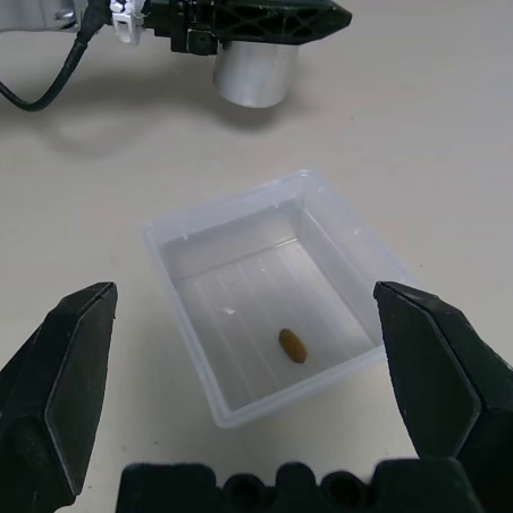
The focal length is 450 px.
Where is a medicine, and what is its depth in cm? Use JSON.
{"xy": [291, 343], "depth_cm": 21.8}
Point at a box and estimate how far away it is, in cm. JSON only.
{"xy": [274, 258], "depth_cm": 26.2}
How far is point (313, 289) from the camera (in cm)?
24.5
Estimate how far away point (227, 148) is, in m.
0.340
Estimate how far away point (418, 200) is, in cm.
28.4
